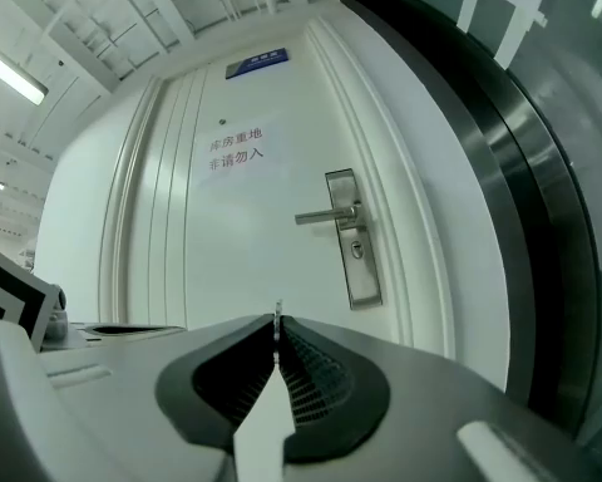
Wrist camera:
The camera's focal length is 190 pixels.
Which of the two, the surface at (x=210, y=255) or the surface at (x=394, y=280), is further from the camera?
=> The surface at (x=210, y=255)
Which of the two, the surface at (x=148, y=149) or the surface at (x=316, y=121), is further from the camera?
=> The surface at (x=148, y=149)
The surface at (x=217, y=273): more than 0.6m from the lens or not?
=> Nope
